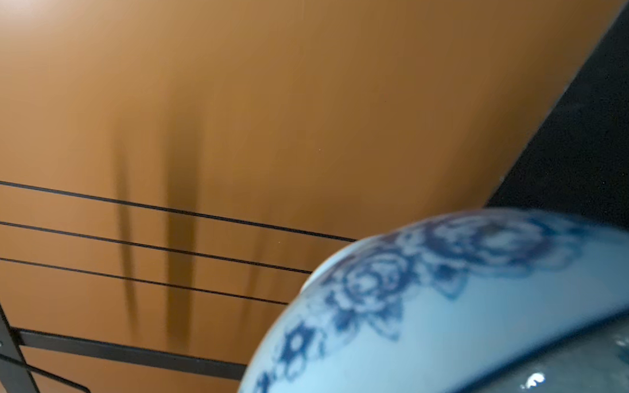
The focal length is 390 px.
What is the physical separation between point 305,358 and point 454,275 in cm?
2.7

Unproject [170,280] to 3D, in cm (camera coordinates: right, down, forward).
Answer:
(-10.9, 5.9, 27.3)

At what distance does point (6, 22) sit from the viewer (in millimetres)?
158

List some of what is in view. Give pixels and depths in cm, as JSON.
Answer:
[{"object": "floral bowl", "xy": [445, 350], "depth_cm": 5.7}]

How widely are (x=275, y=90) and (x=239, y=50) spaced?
26 millimetres

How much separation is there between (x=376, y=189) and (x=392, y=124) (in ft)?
0.130

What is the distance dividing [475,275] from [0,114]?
235 mm

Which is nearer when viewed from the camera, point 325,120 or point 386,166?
point 325,120

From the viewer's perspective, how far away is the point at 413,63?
193 mm

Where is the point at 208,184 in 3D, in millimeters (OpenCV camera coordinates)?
(-65, -7, 223)

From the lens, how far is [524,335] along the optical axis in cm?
5.6

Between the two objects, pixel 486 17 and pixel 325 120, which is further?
pixel 325 120

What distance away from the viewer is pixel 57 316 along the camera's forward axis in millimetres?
292

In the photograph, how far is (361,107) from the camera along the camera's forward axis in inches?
8.03

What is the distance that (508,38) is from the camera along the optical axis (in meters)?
0.191

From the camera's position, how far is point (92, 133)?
0.196m

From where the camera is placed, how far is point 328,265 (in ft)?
0.310

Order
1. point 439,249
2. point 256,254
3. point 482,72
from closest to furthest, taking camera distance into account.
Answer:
point 439,249 → point 482,72 → point 256,254
